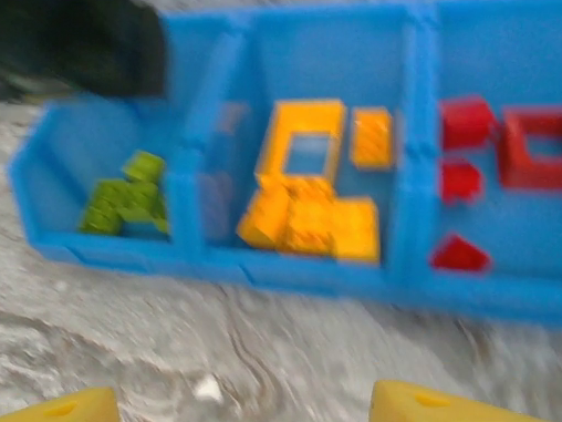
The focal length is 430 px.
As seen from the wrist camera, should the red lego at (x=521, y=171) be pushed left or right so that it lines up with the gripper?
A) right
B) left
B)
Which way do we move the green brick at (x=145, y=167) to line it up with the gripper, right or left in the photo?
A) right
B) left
A)
